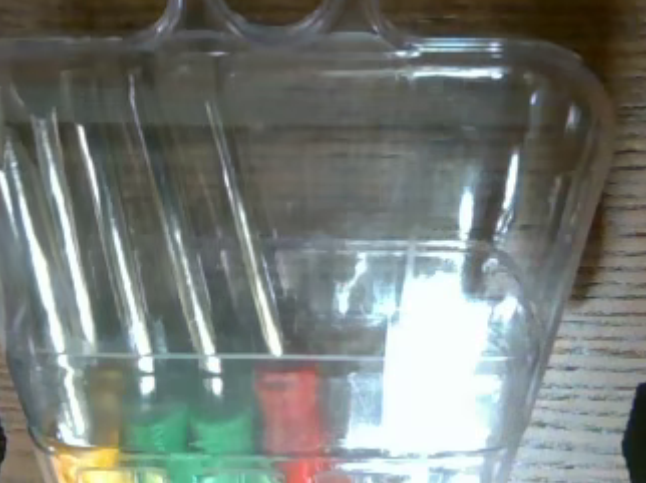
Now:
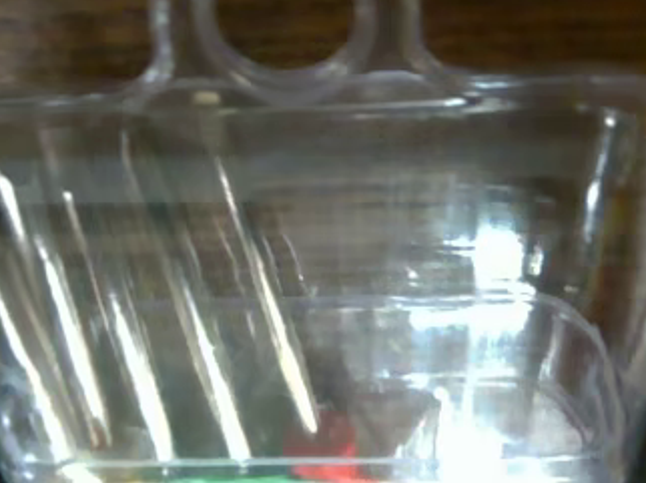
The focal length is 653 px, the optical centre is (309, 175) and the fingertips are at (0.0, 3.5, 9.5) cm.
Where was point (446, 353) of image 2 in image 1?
[395, 294]
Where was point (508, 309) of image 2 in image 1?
[448, 250]
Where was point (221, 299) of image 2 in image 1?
[203, 239]
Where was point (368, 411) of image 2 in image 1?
[326, 349]
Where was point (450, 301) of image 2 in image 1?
[399, 245]
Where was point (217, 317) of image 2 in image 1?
[199, 253]
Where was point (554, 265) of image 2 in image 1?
[485, 213]
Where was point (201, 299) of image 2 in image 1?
[186, 235]
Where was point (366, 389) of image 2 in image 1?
[325, 328]
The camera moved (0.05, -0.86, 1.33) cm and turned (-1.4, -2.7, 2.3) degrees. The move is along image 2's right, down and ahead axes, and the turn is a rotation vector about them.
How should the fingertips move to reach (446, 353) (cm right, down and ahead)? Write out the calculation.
Same point in image 1: (395, 294)
Lens distortion: small
With the camera's turn undone = (395, 294) rotated by (1.4, 2.7, -2.3) degrees = (431, 274)
Shift in y = 274 - 353 = -79 px
Pixels from centre = 274 - 175 = 99 px
Depth = (focal length * move down - pixels from centre * move ahead) / shift = (653 * (-0.86) - 99 * 1.33) / (-79) = (-561.58 - 131.67) / (-79) = -693.25 / (-79) = 8.8 cm
Right of the camera = (x - centre x) * depth / focal length = (446 - 309) * 8.8 / 653 = 1.8 cm
Down from the camera = (y - centre y) * depth / focal length = (353 - 175) * 8.8 / 653 = 2.4 cm
From the fingertips = (right, down, depth) - fingertips = (1.8, 2.4, 8.8) - (0.0, 3.5, 9.5) = (1.8, -1.1, -0.7) cm
If I closed now, would that point be between the fingertips? maybe
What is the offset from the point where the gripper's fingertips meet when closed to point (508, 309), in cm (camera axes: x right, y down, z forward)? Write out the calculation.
Same point in image 1: (448, 250)
Lens distortion: small
With the camera's turn undone = (448, 250) rotated by (1.4, 2.7, -2.3) degrees = (483, 228)
Shift in y = 228 - 309 = -81 px
Pixels from centre = 228 - 175 = 53 px
Depth = (focal length * move down - pixels from centre * move ahead) / shift = (653 * (-0.86) - 53 * 1.33) / (-81) = (-561.58 - 70.49) / (-81) = -632.07 / (-81) = 7.8 cm
Right of the camera = (x - centre x) * depth / focal length = (508 - 309) * 7.8 / 653 = 2.4 cm
Down from the camera = (y - centre y) * depth / focal length = (309 - 175) * 7.8 / 653 = 1.6 cm
From the fingertips = (right, down, depth) - fingertips = (2.4, 1.6, 7.8) - (0.0, 3.5, 9.5) = (2.4, -1.9, -1.7) cm
If I closed now, would that point be between the fingertips? no
